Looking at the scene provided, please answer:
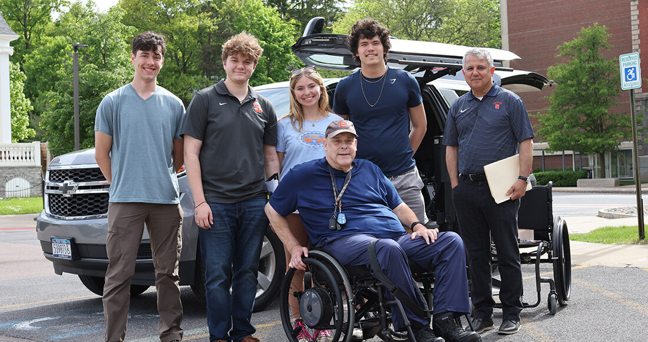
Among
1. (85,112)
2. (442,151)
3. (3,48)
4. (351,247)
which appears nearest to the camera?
(351,247)

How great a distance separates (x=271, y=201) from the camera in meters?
4.21

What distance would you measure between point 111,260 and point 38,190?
29.0 m

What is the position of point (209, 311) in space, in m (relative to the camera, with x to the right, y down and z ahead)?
(-0.73, 0.90, 4.17)

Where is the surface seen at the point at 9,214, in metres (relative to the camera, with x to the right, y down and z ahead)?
(-9.96, 1.39, 20.61)

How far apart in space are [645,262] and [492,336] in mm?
4226

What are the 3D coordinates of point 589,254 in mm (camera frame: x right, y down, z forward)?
(3621, 1135, 8852)

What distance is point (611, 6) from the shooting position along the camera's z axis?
42219 millimetres

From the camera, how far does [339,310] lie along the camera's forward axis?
12.1 ft

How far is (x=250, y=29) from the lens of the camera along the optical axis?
135 feet

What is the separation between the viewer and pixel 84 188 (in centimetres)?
527

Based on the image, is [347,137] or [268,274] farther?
[268,274]

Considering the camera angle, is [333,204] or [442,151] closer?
[333,204]

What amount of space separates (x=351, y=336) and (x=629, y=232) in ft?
28.6

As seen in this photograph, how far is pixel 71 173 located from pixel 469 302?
342 cm

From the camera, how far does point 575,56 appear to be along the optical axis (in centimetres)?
3578

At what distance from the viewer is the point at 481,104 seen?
480 centimetres

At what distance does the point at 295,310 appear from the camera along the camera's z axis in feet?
13.8

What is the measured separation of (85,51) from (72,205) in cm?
3260

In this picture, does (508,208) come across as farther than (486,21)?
No

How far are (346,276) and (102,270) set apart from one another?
2349mm

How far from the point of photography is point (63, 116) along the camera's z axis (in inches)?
1137

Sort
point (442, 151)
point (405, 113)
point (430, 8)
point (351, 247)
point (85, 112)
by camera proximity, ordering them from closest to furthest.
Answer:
1. point (351, 247)
2. point (405, 113)
3. point (442, 151)
4. point (85, 112)
5. point (430, 8)
